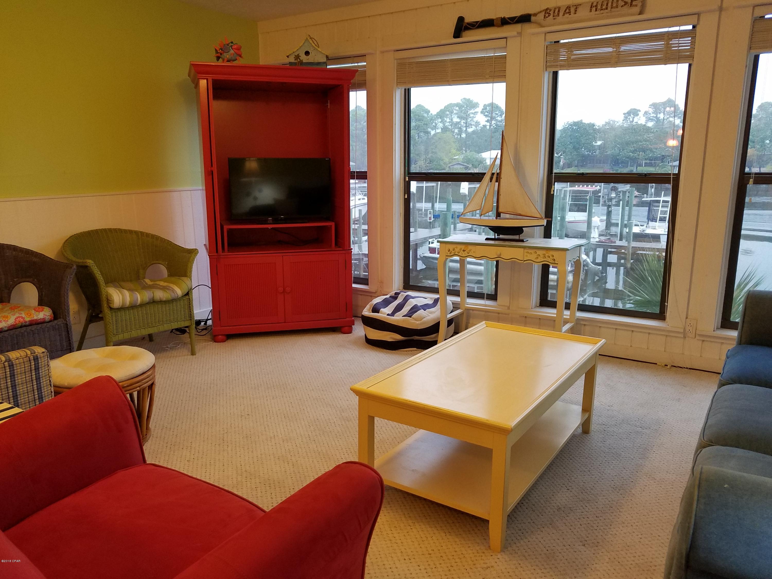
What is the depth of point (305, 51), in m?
3.967
